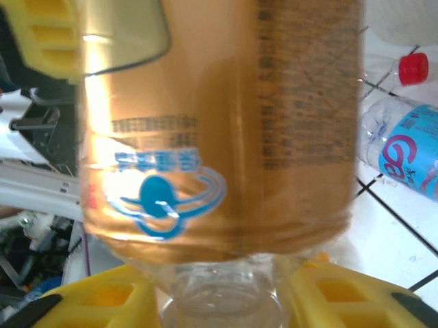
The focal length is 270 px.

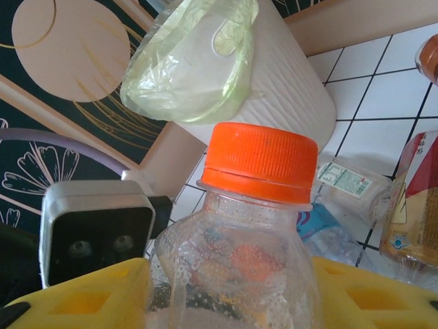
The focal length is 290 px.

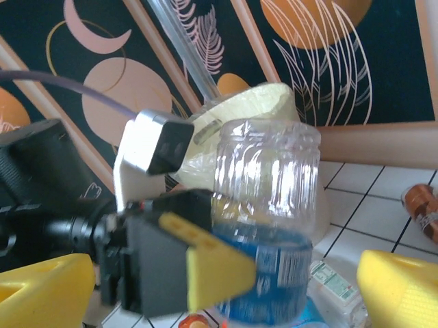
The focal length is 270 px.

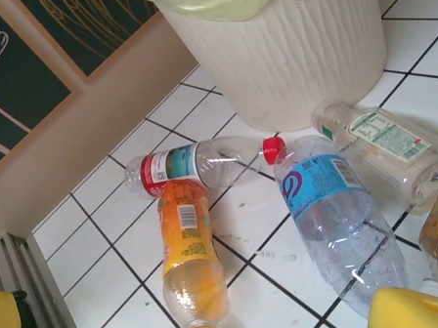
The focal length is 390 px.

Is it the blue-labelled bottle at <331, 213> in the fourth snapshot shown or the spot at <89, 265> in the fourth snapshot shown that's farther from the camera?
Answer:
The spot at <89, 265> in the fourth snapshot shown is further.
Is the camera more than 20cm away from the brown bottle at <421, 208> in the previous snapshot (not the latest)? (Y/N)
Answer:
Y
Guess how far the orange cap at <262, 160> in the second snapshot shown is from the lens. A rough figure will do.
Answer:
Roughly 7cm from the viewpoint.
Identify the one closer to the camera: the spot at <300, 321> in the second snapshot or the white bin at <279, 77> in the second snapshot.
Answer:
It looks like the spot at <300, 321> in the second snapshot is nearer.
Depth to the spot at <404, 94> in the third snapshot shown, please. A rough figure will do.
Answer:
About 51cm from the camera.
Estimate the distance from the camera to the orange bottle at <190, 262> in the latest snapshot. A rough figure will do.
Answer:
Approximately 38cm.
